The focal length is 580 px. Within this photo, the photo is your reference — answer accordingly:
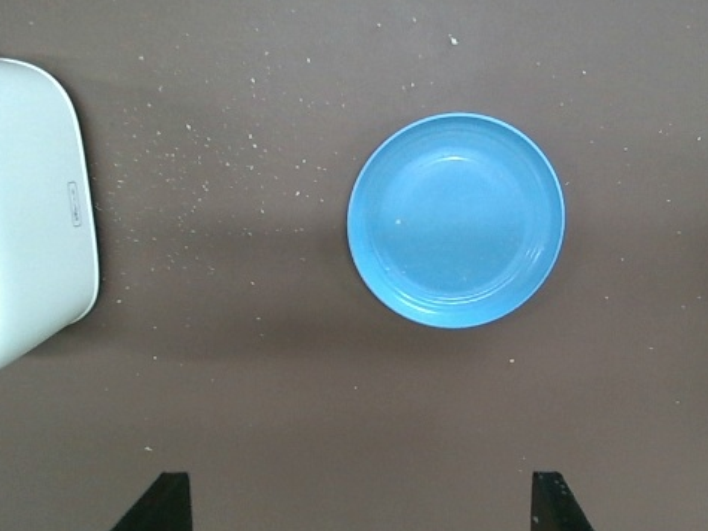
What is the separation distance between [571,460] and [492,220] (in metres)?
0.284

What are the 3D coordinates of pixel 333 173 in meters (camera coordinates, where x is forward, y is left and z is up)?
(0.533, 0.018, 0.084)

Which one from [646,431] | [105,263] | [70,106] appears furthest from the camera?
[646,431]

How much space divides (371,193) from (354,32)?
0.459 feet

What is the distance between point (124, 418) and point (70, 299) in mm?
158

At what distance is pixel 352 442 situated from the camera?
601mm

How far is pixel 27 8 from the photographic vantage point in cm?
50.1

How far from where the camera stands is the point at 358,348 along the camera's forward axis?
575 millimetres

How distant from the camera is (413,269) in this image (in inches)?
21.43

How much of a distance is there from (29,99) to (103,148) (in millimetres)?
84

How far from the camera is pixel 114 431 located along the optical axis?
0.600 meters

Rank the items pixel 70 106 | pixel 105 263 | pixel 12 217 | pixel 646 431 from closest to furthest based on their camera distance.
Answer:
pixel 12 217 → pixel 70 106 → pixel 105 263 → pixel 646 431

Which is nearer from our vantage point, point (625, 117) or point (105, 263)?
point (625, 117)

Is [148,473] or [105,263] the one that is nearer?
[105,263]

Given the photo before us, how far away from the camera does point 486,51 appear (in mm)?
504

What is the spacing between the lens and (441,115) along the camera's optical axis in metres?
0.495

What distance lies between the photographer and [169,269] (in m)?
0.557

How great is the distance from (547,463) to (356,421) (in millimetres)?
212

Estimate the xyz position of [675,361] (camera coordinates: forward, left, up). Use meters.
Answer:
(0.575, -0.336, -0.101)

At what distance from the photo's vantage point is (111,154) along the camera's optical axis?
0.530 metres

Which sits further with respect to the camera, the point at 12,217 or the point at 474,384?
the point at 474,384

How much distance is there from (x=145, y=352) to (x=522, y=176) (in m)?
0.397

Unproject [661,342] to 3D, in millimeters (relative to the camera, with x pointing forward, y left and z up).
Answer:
(570, -317, -79)
